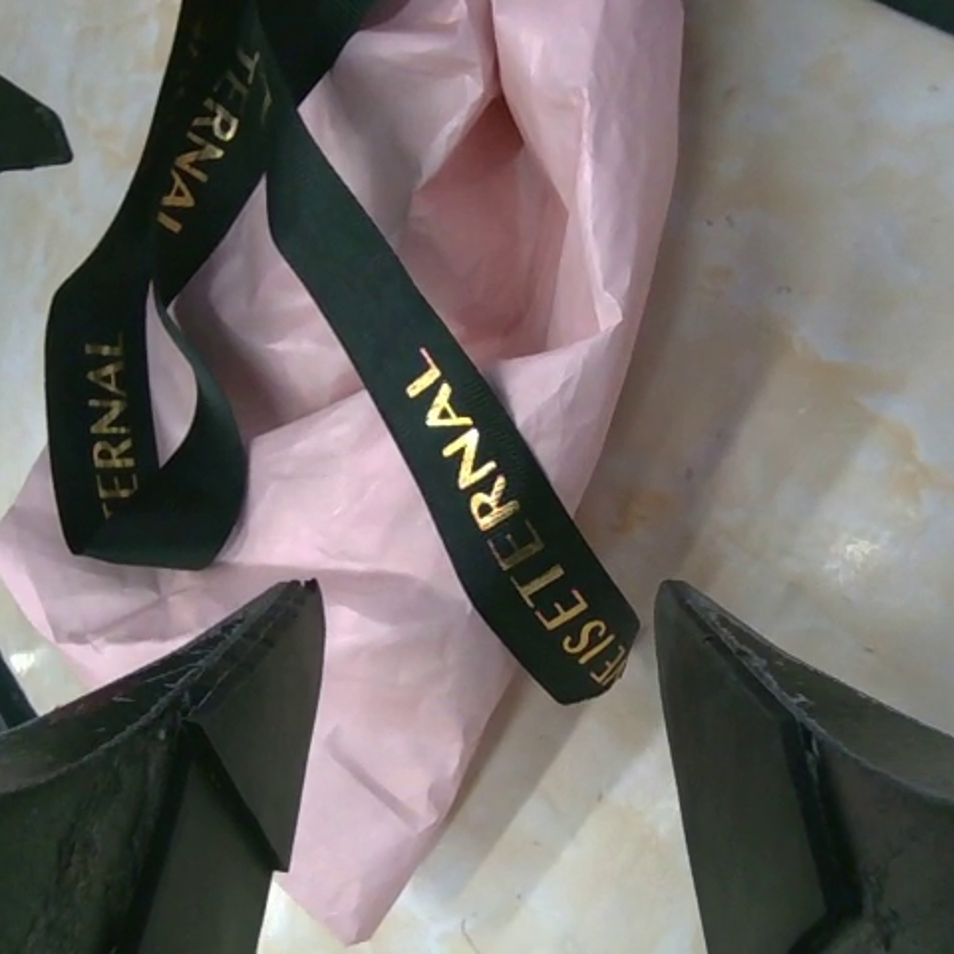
which way do i move the gripper sideways to get away from the black gold-lettered ribbon at x=150, y=511?

right

Toward the pink paper at x=489, y=110: must the black gold-lettered ribbon at x=150, y=511 shift left or right in the frame?

right

Down or up in the picture: which way must the pink paper at x=489, y=110 go to end up at the black gold-lettered ribbon at x=150, y=511?

down

